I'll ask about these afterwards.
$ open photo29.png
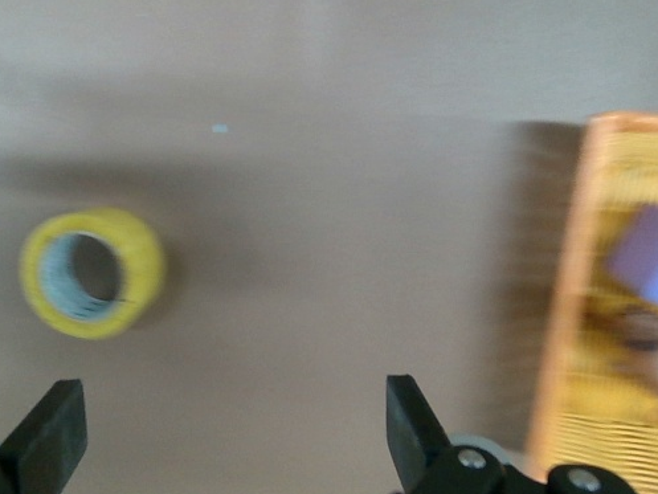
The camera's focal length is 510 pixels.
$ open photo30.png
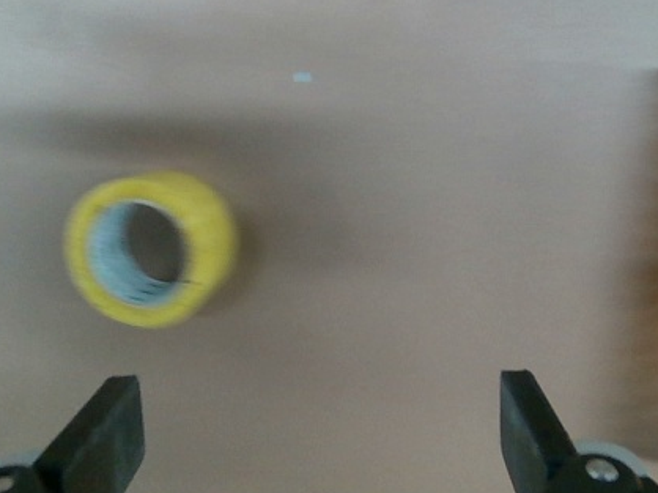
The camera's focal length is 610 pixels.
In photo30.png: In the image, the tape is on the left.
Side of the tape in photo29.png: left.
